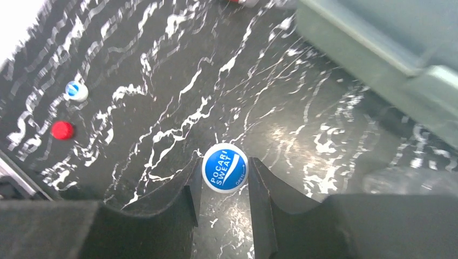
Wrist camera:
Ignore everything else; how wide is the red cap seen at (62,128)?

Around 3.8 centimeters, I'd say.

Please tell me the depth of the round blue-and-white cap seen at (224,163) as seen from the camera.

Close to 13.7 centimeters.

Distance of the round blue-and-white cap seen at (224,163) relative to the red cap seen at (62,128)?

Around 38.8 centimeters, point to point.

